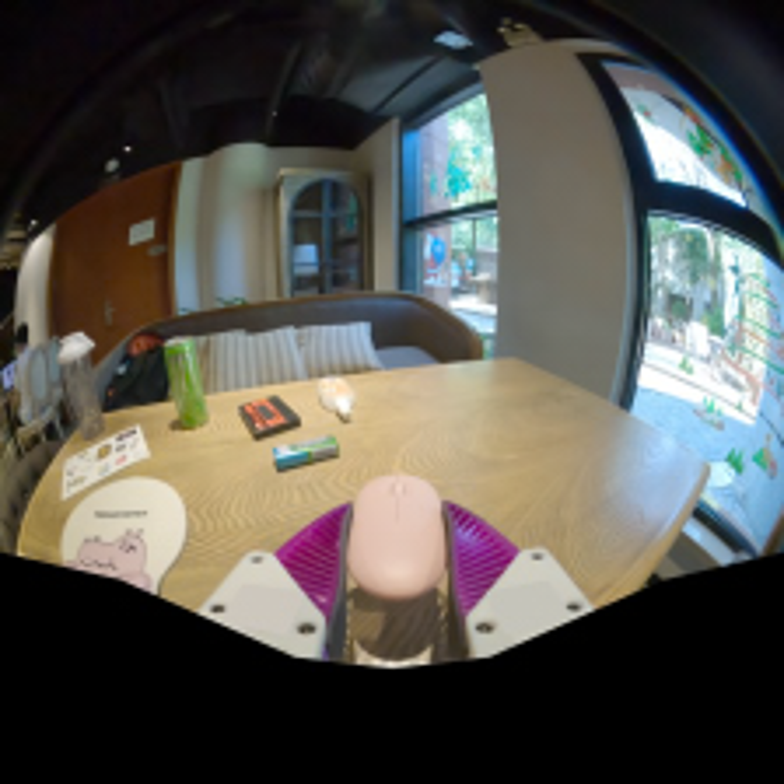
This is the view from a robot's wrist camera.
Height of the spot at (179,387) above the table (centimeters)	7.5
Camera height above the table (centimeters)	22.4
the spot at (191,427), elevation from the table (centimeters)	0.0
